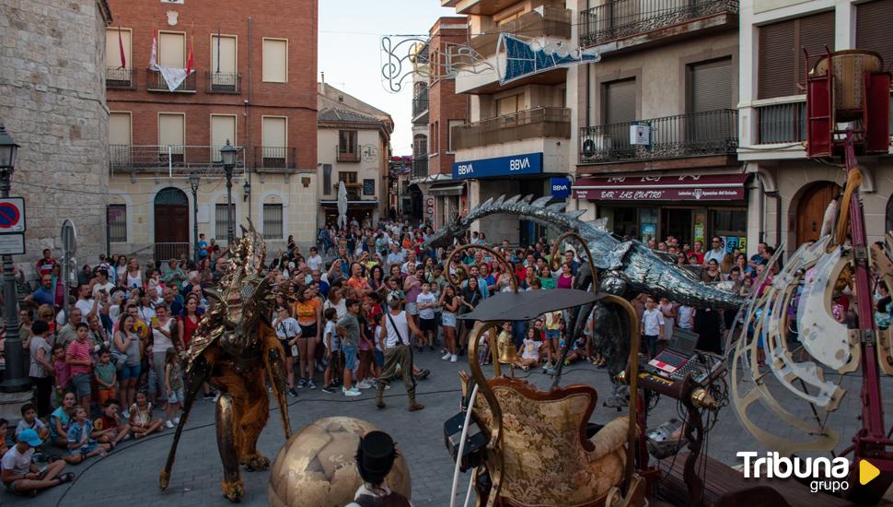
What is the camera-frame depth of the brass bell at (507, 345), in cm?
705.9
